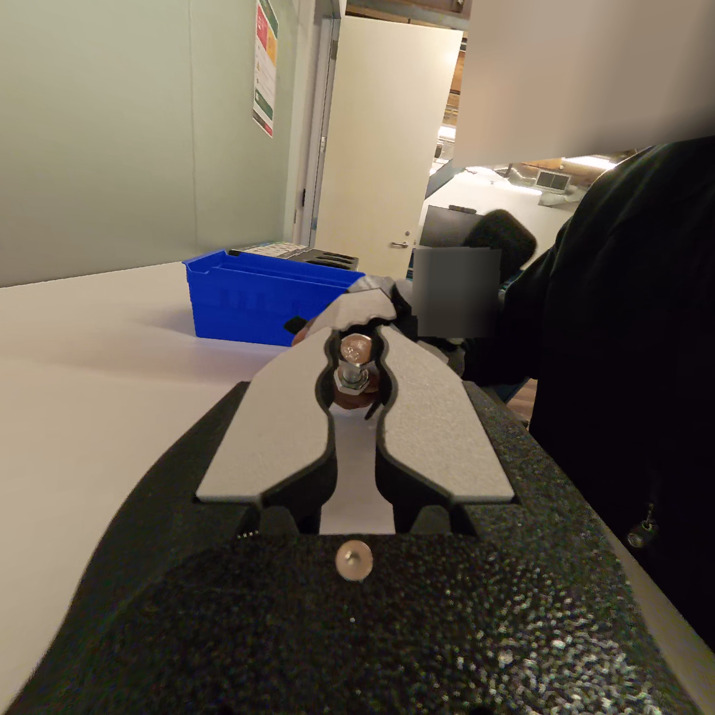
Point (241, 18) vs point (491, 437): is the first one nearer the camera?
Nope
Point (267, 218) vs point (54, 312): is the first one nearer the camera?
Nope
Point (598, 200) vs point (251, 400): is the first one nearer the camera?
Nope
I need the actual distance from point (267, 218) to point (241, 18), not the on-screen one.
73.1 centimeters
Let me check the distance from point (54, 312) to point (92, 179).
34.4 centimeters
